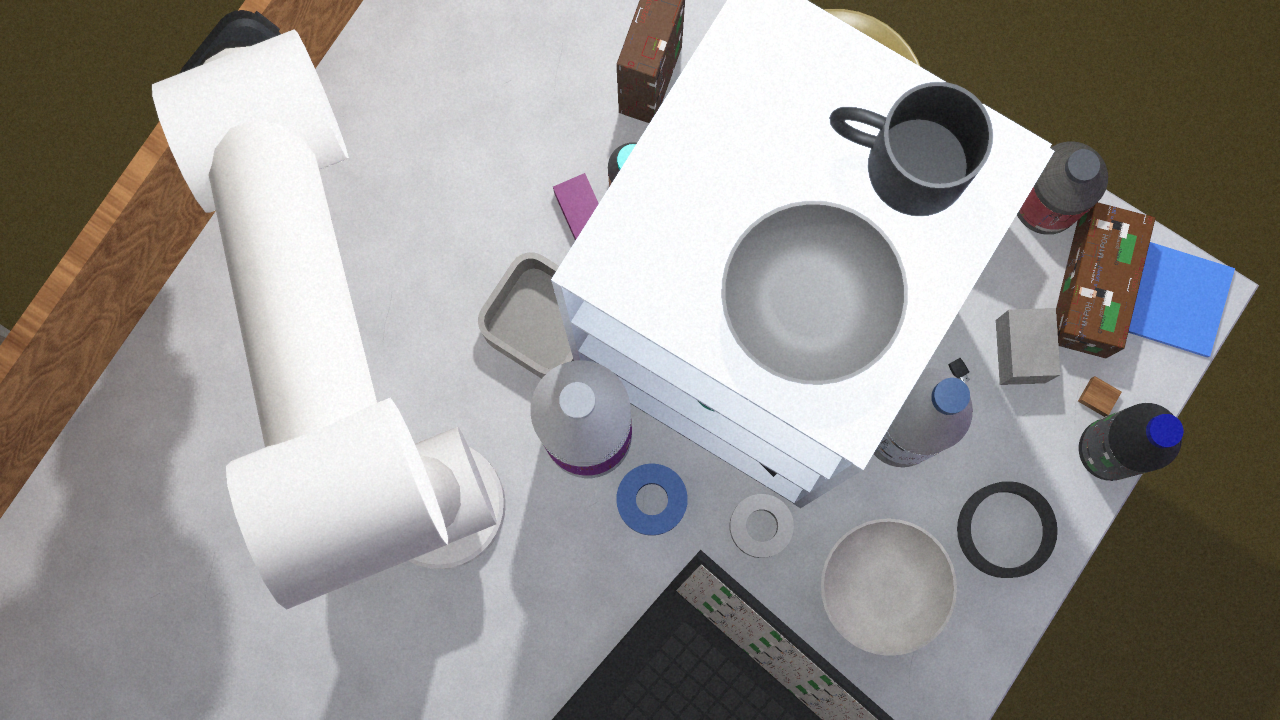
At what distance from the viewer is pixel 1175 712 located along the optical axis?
2.637 metres

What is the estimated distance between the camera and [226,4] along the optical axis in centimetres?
278.2

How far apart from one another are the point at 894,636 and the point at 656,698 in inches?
9.52

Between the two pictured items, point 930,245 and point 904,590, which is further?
point 904,590

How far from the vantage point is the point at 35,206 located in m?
2.740

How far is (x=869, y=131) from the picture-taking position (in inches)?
52.31

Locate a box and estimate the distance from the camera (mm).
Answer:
(649, 57), 1697 mm

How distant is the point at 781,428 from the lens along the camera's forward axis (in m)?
1.471

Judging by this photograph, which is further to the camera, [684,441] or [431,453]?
[684,441]

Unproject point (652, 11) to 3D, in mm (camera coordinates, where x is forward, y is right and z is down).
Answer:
(1703, 12, -327)

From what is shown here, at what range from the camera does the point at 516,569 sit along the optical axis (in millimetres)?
1804

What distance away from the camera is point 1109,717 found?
2636 millimetres

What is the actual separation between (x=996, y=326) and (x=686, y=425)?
33.0 cm

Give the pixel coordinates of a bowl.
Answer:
[888, 587]

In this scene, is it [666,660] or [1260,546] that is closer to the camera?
[666,660]

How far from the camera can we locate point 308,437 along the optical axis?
42.68 inches

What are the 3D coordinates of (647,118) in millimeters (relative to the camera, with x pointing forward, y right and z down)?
(1848, 8, -246)

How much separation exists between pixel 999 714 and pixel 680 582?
1.068 m

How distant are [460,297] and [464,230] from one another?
0.228 feet
